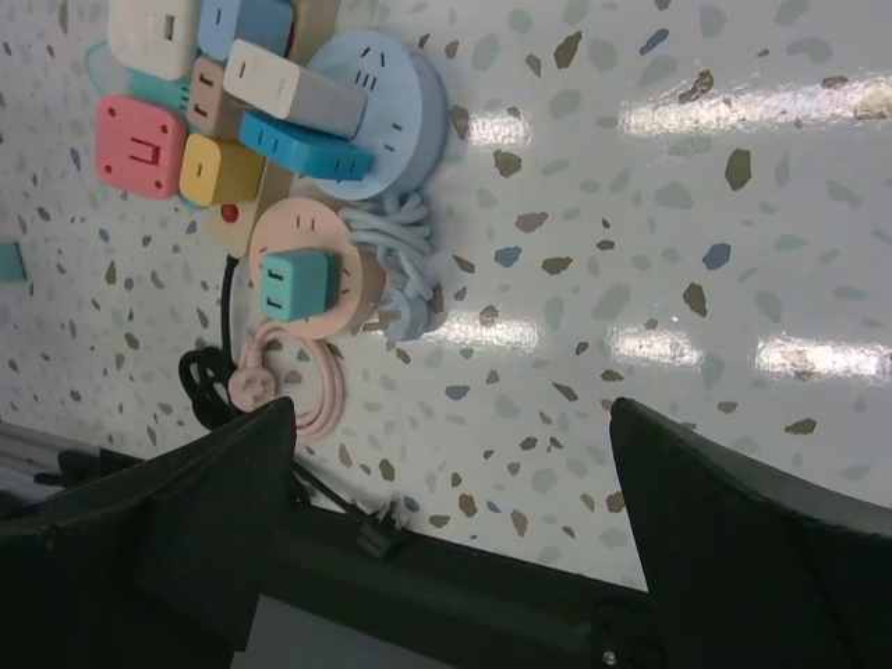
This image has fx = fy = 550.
Would shifting the light blue round power strip to the left, in the camera's view, reduce its clearance from the yellow plug @ (220, 173)? yes
Ranking the objects by how close they appear to the image's bottom edge, closest first, does the light blue round power strip rank above the teal plug @ (298, 279)? no
Are both of these false from the camera's view: 'the teal plug @ (298, 279) is left of the gripper' and 'the gripper is right of the teal plug @ (298, 279)'? no
When passing the yellow plug @ (220, 173) over to the light blue round power strip, does the object travel rightward in the photo? yes
From the camera's own point of view, is the teal plug @ (298, 279) toward its right or left? left
